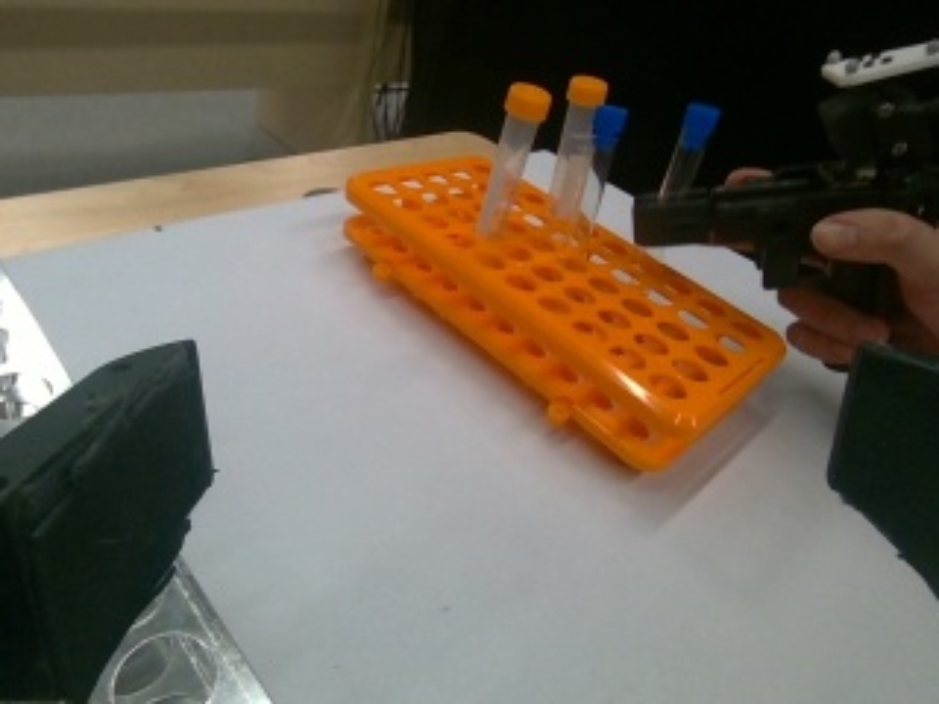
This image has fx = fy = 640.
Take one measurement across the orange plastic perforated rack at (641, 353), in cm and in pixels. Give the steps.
Real span ≈ 24.1 cm
Edge pixels: (346, 187), (725, 411)
Apparent span = √((725 - 346)² + (411 - 187)²) = 440 px
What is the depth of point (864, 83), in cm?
30.5
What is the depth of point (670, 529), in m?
0.284
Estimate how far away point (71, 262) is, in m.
0.338
